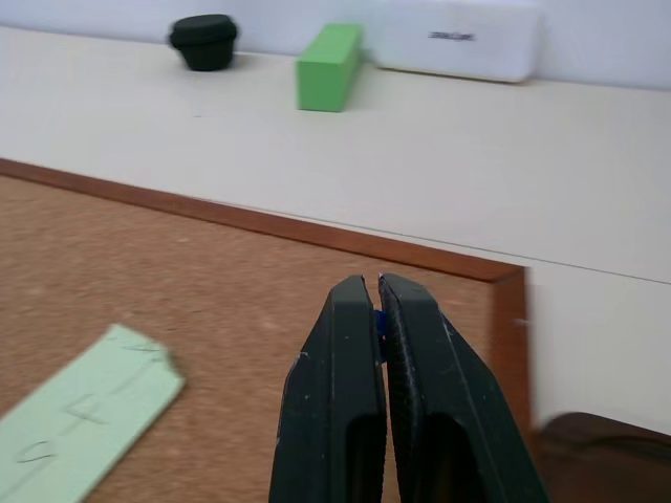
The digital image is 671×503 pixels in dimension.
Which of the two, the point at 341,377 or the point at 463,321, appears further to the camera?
the point at 463,321

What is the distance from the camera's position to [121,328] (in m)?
0.185

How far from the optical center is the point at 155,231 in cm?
24.6

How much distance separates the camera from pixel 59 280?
210 mm

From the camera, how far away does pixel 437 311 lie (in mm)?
78

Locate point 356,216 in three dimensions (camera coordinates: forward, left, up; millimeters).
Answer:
(281, -18, 23)

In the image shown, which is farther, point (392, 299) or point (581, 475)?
point (581, 475)

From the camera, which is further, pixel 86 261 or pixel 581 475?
pixel 86 261

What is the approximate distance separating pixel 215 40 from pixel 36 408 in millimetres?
481

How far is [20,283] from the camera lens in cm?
20.8

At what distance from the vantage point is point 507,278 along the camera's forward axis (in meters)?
0.215

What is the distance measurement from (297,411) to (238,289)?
0.152 m

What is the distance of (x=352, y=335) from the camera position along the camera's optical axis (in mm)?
70

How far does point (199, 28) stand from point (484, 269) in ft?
1.543

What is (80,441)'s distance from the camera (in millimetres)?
144

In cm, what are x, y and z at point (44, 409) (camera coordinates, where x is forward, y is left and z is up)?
(15.3, 10.8, -6.0)

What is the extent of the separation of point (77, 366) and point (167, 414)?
0.158ft

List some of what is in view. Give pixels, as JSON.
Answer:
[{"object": "small blue pushpin", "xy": [380, 324]}]
